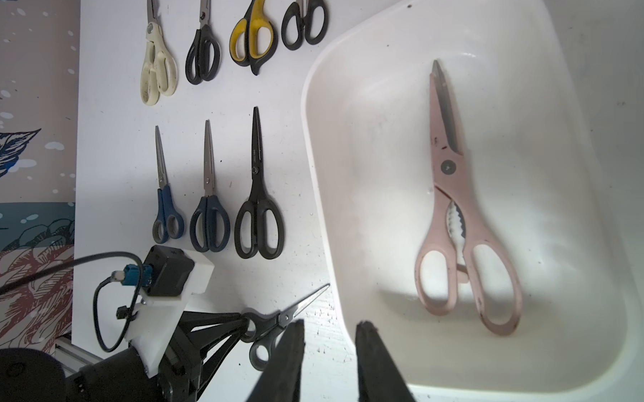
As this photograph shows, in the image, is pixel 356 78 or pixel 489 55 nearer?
pixel 489 55

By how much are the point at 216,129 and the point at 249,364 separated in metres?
0.283

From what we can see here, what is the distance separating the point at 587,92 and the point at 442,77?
99 mm

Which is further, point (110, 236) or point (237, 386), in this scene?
point (110, 236)

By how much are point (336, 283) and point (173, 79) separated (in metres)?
0.370

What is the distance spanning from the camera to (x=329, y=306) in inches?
9.95

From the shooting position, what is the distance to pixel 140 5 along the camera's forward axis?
41.1cm

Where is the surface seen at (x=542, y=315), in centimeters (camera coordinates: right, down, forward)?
(16.5, 8.0, 18.0)

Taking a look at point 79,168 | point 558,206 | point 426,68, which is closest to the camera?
point 558,206

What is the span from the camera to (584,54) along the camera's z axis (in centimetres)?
17.2

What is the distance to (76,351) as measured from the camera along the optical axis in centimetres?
47.1

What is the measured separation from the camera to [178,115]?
0.361 meters

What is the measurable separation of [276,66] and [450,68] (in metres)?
0.190

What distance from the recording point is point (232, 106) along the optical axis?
1.036 feet

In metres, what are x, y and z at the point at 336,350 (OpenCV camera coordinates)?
(0.015, 0.142, 0.248)

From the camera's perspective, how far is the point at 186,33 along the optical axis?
14.10 inches

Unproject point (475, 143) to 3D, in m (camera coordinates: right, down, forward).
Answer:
(0.129, -0.046, 0.201)

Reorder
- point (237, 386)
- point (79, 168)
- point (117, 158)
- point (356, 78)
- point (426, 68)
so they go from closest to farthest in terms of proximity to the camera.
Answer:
point (426, 68) < point (356, 78) < point (237, 386) < point (117, 158) < point (79, 168)

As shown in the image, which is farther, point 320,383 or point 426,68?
point 320,383

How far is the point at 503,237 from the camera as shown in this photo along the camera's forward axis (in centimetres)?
19.1

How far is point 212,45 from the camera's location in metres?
0.323

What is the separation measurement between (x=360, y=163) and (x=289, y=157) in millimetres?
84

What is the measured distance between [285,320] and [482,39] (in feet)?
1.035
